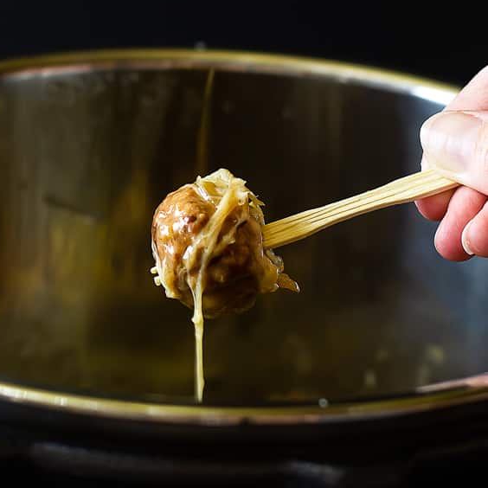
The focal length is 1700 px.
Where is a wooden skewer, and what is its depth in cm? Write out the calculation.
Location: (355, 207)
Endpoints: (263, 238), (453, 182)
Size in the image = sqrt((453 - 263)**2 + (238 - 182)**2) = 198 px
Real size ~ 5.6 cm
Depth = focal length * real size / size in the image = 1700 * 5.6 / 198 = 48.1 cm
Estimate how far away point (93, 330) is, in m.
0.671
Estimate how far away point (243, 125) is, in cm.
66.7
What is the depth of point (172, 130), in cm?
66.8
